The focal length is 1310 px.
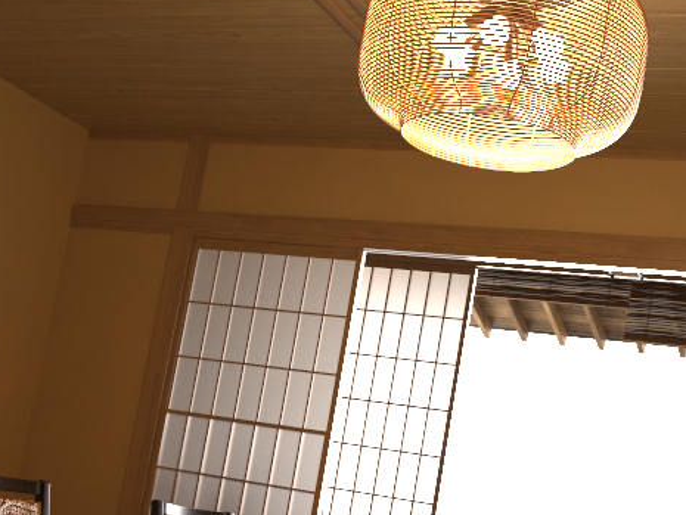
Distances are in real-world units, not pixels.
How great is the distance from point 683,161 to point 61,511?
363cm

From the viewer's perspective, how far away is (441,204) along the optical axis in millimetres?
6434

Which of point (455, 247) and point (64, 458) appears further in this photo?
point (64, 458)

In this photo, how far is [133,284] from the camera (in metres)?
7.05

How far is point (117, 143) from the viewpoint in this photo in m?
7.33

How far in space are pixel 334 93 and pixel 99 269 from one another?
6.17ft

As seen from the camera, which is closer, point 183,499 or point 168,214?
point 168,214

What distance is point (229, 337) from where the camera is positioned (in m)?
10.0

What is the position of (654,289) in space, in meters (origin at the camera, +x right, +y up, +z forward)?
(1.82, -0.19, 7.68)

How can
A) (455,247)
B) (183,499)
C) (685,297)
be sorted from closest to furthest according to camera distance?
(455,247) → (685,297) → (183,499)

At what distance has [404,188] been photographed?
257 inches

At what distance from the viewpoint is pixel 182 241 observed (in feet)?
22.9

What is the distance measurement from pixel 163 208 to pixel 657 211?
2640 millimetres

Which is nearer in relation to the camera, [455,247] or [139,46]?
[139,46]

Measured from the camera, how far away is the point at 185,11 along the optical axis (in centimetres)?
538

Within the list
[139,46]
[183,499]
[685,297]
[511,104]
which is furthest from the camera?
[183,499]

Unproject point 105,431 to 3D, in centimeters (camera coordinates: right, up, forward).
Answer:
(-126, -93, 688)

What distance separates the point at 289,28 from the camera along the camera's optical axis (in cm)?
538

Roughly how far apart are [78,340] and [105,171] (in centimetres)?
96

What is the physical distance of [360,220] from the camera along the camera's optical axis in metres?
6.57

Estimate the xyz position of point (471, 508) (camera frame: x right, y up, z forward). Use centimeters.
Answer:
(138, -270, 1399)

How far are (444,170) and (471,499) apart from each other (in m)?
8.18

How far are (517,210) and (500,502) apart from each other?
8.17 m
